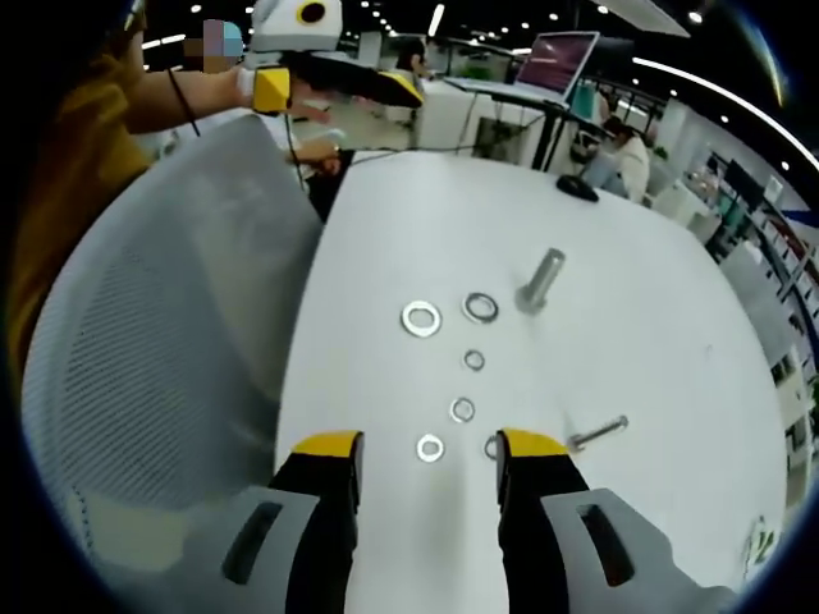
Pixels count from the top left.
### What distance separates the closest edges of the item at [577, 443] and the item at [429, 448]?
0.102 m

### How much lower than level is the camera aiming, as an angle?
51 deg

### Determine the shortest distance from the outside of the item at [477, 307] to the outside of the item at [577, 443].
0.124 m

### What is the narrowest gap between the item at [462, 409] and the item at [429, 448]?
0.019 m

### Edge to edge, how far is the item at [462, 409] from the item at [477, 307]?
0.072 m

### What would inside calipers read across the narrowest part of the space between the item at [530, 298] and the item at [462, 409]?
0.110 m

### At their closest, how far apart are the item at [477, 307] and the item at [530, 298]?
0.024 m

